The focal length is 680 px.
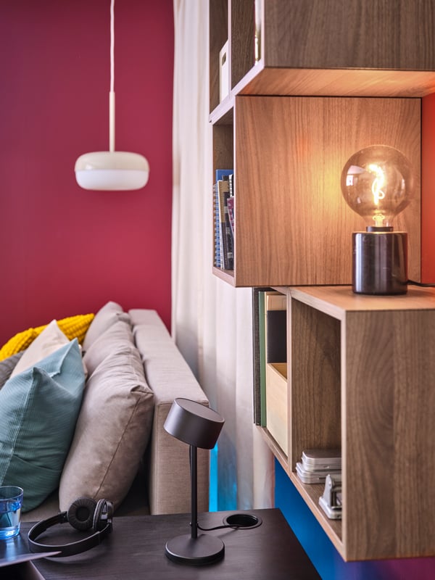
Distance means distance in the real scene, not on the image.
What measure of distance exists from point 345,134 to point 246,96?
18 centimetres

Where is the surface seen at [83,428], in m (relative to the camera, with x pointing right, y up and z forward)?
(-0.32, -0.33, 1.59)

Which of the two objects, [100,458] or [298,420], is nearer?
[298,420]

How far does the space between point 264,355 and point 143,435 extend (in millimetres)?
371

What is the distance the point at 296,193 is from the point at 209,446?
46cm

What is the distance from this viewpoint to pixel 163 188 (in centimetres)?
371

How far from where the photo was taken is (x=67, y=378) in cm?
177

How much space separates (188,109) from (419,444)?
2333 mm

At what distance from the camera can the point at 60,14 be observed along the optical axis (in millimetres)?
3541

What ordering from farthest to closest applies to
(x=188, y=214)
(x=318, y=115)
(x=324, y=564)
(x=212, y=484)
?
(x=188, y=214) → (x=212, y=484) → (x=324, y=564) → (x=318, y=115)

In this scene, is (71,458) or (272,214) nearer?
(272,214)

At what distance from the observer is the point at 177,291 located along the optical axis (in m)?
3.32

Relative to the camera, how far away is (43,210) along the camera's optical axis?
3.60 meters

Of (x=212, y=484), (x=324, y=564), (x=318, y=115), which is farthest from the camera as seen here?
(x=212, y=484)

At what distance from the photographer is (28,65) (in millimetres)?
3545

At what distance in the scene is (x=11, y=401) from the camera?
5.07 ft

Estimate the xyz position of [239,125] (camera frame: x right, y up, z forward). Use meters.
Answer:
(0.04, 0.27, 1.13)

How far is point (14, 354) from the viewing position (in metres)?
2.70

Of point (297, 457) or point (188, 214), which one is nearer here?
point (297, 457)

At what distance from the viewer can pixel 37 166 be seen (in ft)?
11.8

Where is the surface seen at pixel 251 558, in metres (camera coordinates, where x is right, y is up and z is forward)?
(0.06, -0.48, 1.21)

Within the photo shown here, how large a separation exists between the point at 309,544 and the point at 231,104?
1.03m

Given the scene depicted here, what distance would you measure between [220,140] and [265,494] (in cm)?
90
